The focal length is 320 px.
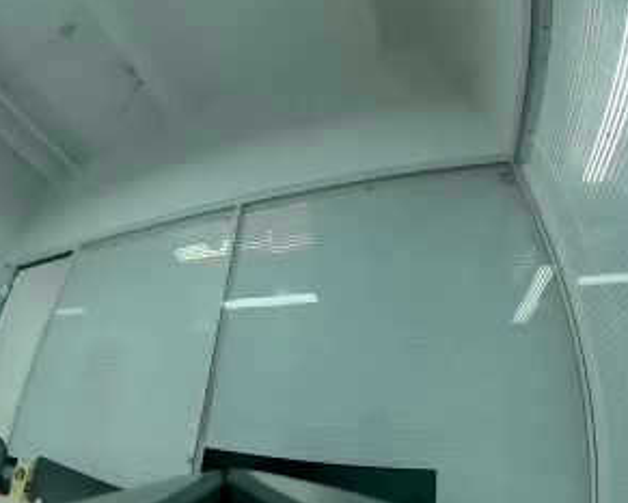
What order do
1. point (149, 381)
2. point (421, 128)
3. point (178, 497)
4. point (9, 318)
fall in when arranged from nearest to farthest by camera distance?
1. point (178, 497)
2. point (149, 381)
3. point (421, 128)
4. point (9, 318)

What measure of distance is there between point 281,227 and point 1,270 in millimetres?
2370

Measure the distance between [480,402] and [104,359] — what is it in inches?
58.19

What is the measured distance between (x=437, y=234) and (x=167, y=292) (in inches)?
43.76

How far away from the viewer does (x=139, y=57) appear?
1.76 m

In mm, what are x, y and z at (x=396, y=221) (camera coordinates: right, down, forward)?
(298, -111, 1227)

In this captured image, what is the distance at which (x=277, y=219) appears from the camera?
139.0cm

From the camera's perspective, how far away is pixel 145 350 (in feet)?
3.95

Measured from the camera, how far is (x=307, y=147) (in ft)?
5.00

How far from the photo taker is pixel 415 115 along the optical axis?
1.46m

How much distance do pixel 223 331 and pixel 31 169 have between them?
2.58 meters

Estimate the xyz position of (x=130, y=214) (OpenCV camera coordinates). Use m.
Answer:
(-1.020, -0.240, 1.668)

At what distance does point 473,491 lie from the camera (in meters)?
0.72

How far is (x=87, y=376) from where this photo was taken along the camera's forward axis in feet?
3.94

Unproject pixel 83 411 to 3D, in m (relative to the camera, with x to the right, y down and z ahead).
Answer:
(-1.016, 0.709, 1.105)

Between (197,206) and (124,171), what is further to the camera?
(124,171)

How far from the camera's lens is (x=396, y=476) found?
0.69 metres

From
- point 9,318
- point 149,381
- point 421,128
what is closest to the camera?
point 149,381

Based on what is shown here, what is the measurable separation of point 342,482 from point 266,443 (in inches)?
12.66

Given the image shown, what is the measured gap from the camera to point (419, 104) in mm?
1489

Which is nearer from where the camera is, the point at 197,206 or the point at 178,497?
the point at 178,497

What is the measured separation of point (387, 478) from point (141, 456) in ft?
2.94
